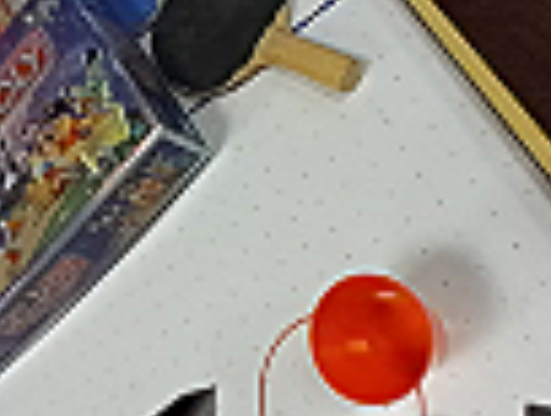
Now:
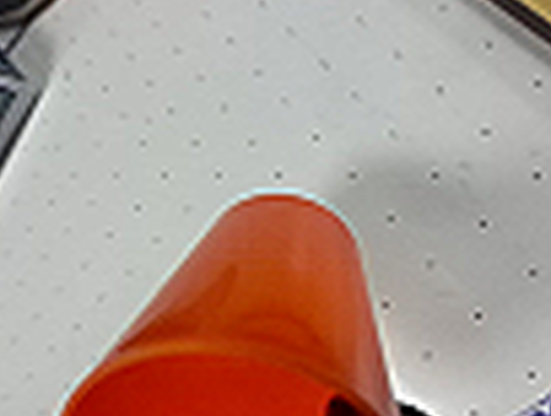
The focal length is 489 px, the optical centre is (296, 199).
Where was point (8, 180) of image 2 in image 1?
[175, 213]
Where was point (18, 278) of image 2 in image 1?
[177, 288]
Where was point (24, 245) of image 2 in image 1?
[184, 265]
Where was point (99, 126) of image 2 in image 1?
[260, 196]
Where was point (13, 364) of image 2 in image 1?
[164, 349]
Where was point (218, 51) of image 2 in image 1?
[362, 170]
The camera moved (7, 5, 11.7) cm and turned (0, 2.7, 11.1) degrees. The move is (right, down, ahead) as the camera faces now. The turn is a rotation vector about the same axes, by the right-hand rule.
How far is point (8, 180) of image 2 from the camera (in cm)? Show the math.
Match in image 1: (175, 213)
Lens distortion: small
Without the rotation = (175, 213) rotated by (0, -2.7, -11.1) degrees = (155, 239)
Parallax in x = 155 - 8 = 147 px
Pixels from centre = 155 - 296 = -141 px
Depth = (focal length × move right - pixels from centre × move ahead) / parallax = (489 × 7 - (-141) × 11.7) / 147 = (3423 - (-1649.7)) / 147 = 5072.7 / 147 = 34.5 cm
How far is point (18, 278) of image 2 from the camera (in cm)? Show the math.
Match in image 1: (177, 288)
Lens distortion: small
Without the rotation = (177, 288) rotated by (0, -2.7, -11.1) degrees = (172, 313)
Parallax in x = 172 - 18 = 154 px
Pixels from centre = 172 - 296 = -124 px
Depth = (focal length × move right - pixels from centre × move ahead) / parallax = (489 × 7 - (-124) × 11.7) / 154 = (3423 - (-1450.8)) / 154 = 4873.8 / 154 = 31.6 cm
